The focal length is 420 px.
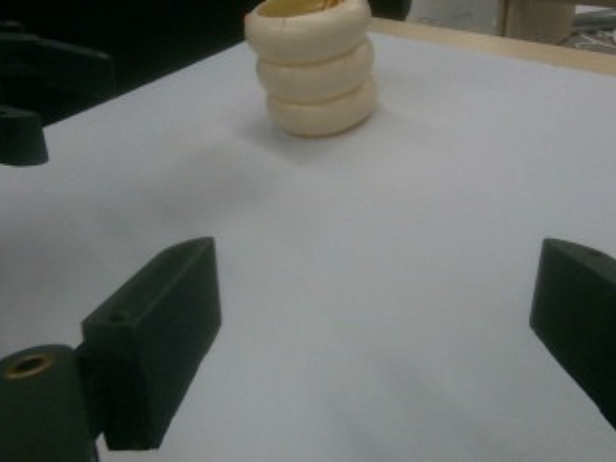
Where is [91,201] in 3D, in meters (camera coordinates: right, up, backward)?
(-0.180, 0.025, -0.361)

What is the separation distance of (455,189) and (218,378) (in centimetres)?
19.3

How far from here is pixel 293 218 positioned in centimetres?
29.5

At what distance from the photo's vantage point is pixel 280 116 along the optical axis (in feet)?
1.21

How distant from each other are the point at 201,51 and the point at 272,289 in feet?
1.59

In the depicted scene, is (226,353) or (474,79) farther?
(474,79)

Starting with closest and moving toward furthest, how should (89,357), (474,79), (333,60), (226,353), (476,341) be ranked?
(89,357) < (476,341) < (226,353) < (333,60) < (474,79)

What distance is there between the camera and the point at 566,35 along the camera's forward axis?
72.86 inches

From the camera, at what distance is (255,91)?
18.32 inches

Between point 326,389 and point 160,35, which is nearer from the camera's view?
point 326,389

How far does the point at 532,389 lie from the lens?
0.18 meters

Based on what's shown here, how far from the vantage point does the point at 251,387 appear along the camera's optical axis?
0.21 m

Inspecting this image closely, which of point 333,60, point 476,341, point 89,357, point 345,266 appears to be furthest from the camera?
point 333,60

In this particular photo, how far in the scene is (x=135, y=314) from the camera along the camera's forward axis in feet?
0.23

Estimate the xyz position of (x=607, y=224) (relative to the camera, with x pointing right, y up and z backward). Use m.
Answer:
(0.177, 0.004, -0.235)

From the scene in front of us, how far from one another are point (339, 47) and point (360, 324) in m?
0.21

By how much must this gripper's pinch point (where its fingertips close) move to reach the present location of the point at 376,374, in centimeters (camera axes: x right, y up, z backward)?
(1.6, -6.2, -8.6)

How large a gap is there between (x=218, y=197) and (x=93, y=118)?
25.5cm

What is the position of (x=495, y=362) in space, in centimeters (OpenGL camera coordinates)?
(8.8, -6.2, -18.9)

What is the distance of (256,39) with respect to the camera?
1.074 ft

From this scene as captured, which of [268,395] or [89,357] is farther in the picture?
[268,395]

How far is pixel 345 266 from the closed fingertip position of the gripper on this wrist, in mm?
141

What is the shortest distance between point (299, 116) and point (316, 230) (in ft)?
0.40

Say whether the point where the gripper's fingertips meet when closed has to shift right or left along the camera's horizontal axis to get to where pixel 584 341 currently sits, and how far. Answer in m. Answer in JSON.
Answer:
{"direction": "right", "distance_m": 0.038}

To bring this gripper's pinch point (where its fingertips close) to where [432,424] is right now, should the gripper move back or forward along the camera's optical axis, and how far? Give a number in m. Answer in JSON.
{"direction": "forward", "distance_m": 0.064}

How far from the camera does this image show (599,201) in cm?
24.9

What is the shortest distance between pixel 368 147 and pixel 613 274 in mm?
280
